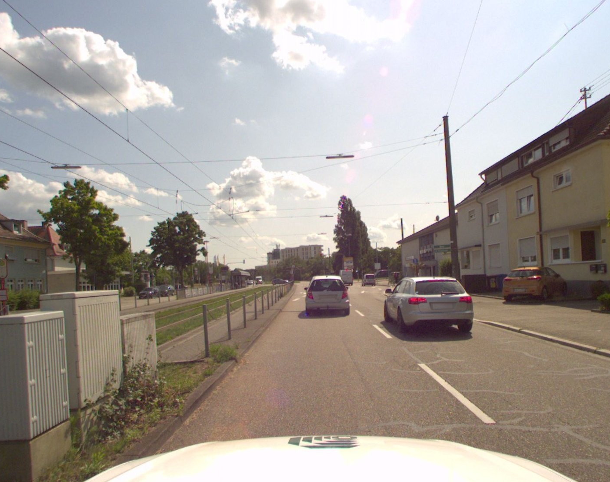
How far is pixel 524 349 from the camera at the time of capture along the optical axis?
26.5 feet

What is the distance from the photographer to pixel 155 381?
183 inches

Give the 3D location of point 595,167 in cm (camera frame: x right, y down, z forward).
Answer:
(1269, -313, 1836)

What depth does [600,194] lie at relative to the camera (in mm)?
18034

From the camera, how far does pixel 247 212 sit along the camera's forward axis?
25.3 m

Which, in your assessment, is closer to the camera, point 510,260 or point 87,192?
point 510,260

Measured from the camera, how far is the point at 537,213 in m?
23.0

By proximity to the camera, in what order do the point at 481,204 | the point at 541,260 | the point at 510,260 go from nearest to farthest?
the point at 541,260, the point at 510,260, the point at 481,204

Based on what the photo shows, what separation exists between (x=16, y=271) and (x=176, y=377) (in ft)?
138

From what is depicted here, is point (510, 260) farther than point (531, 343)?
Yes

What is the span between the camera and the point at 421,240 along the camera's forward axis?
2392 inches

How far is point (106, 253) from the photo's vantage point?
4342 centimetres

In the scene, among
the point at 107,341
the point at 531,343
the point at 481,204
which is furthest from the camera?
the point at 481,204

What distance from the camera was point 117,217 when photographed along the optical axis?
45.1m

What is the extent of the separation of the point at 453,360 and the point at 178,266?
231 feet

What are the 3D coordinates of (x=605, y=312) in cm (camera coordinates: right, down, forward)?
(940, 223, 1275)

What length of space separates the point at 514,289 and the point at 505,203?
10.6 m

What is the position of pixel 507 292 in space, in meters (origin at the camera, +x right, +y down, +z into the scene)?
(9.03, 2.30, 18.41)

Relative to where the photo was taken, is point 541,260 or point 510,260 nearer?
point 541,260

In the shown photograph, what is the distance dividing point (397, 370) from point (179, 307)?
73.6 feet

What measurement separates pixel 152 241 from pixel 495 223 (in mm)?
57284

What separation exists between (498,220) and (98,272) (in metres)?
43.2

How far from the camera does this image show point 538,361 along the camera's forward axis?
6.95 meters
